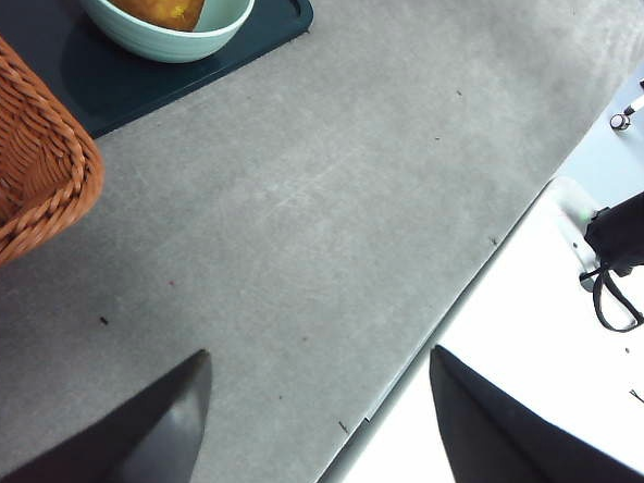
Question: does point 622,393 sit closer to the lens than the bowl near 174,41 does
Answer: No

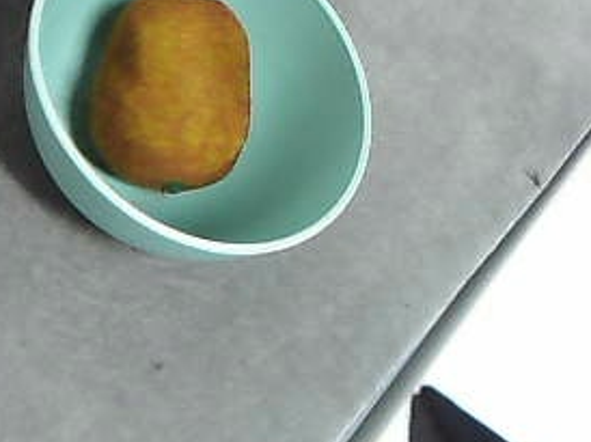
Question: does point 67,31 sit closer to the lens than point 555,350 does
Answer: Yes

